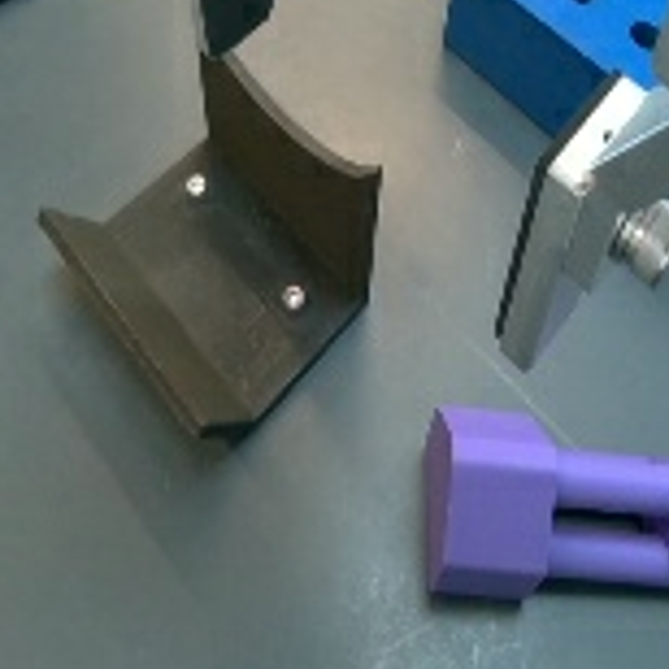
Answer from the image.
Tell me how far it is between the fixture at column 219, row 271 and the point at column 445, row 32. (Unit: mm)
195 mm
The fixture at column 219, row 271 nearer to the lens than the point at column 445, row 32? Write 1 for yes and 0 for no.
1
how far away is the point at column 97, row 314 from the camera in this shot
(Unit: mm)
335 mm
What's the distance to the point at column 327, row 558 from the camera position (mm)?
289 mm
